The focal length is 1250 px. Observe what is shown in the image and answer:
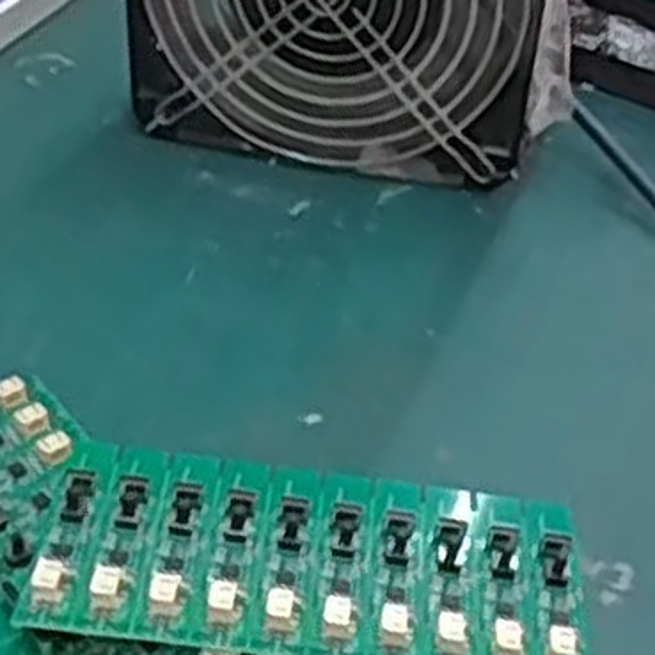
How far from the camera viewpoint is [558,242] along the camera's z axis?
453 mm

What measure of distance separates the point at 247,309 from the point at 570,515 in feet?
0.42

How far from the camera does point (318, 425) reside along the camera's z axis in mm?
372

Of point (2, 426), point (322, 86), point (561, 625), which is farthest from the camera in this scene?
point (322, 86)

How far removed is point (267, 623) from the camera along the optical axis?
306 millimetres

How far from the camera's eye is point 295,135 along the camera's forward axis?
470 millimetres

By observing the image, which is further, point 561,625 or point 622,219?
point 622,219

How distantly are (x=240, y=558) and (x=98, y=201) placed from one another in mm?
178

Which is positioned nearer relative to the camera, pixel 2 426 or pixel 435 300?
pixel 2 426

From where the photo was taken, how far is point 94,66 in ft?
1.71

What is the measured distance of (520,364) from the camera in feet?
1.32

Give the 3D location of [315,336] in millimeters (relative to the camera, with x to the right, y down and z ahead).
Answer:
(-4, 3, 402)

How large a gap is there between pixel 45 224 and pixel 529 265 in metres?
0.17

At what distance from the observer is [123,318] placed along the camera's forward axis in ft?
1.33

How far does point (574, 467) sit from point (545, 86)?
15.7 centimetres

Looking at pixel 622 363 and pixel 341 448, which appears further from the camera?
pixel 622 363

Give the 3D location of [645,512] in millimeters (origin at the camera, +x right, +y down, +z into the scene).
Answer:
(90, 52, 356)

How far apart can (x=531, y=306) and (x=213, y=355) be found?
110 millimetres

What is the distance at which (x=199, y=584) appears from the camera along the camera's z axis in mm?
313

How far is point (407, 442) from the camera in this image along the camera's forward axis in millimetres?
366

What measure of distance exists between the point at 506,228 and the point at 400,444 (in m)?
0.12

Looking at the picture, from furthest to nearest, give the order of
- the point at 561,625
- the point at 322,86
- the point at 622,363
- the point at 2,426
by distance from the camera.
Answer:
the point at 322,86 → the point at 622,363 → the point at 2,426 → the point at 561,625

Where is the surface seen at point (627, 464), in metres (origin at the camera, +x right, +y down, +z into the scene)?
(0.089, 0.041, 0.372)
